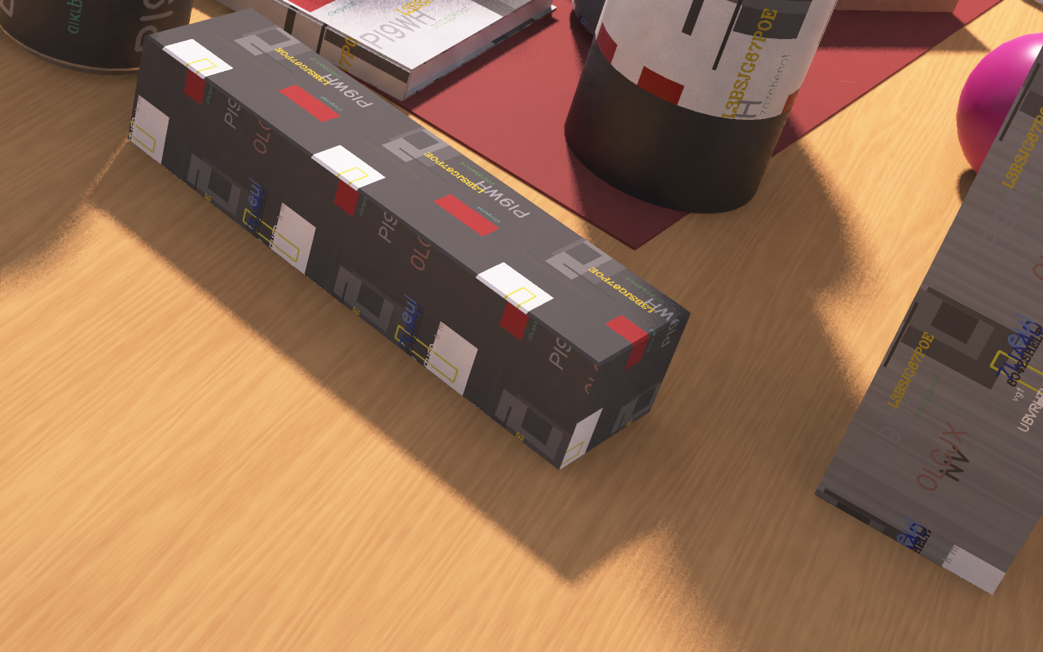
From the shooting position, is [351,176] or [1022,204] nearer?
[1022,204]

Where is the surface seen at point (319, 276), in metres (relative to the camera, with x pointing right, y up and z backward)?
(-0.061, 0.015, -0.521)

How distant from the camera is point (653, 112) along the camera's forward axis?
0.59 meters

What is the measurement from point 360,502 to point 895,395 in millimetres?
151

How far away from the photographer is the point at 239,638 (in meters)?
0.41

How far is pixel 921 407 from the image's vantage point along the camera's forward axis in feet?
1.57

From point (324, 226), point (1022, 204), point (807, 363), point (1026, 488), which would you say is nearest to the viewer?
point (1022, 204)

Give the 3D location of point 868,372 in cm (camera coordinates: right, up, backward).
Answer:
(11.4, -1.5, -56.8)

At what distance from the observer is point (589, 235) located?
58.9 centimetres

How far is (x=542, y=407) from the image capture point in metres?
0.48

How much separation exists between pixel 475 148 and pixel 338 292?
0.373 feet

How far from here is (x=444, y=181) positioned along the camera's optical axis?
1.688 feet

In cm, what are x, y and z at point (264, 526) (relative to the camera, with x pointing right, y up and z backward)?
(-6.5, -5.1, -43.7)

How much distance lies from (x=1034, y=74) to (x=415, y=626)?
0.20m

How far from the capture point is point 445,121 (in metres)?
0.62

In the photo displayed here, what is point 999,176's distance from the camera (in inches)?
17.32

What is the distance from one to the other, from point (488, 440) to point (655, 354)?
5.4cm

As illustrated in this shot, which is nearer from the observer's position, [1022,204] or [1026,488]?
[1022,204]

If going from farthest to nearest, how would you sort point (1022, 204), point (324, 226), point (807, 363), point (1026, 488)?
1. point (807, 363)
2. point (324, 226)
3. point (1026, 488)
4. point (1022, 204)

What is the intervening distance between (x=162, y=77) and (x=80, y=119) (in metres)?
0.04

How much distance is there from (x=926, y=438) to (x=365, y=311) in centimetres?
16.6

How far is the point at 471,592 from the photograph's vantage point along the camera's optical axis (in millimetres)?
439
